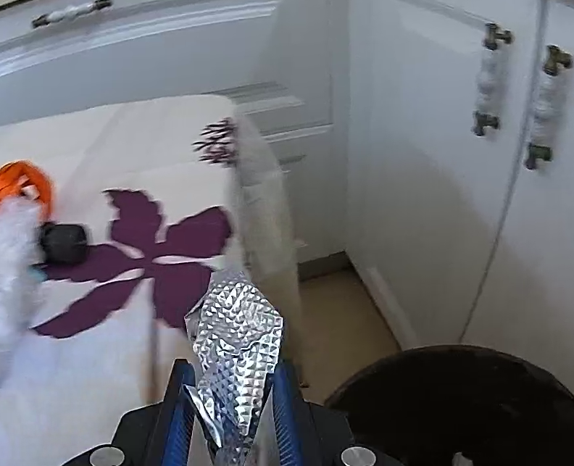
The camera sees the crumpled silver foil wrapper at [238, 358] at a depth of 4.9 inches.
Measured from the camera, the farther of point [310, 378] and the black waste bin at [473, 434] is point [310, 378].
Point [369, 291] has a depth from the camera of 35.6 inches.
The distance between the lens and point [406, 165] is 25.4 inches.
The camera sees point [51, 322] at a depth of 7.1 inches.
